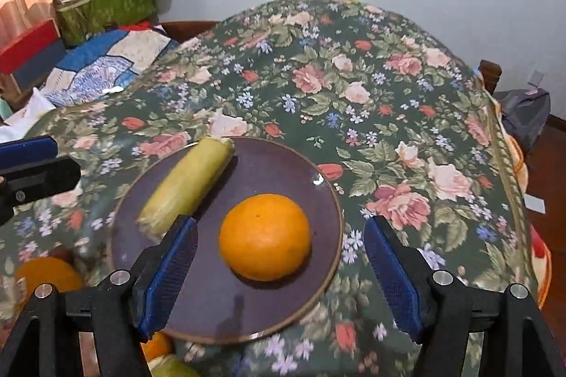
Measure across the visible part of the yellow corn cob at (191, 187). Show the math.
Actual size ≈ 3.8 cm
Endpoints: (169, 170), (204, 198)
Size in the image = sqrt((204 - 169)^2 + (198 - 170)^2) = 45 px
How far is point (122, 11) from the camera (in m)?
1.24
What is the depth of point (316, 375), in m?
0.14
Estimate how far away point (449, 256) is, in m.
0.20
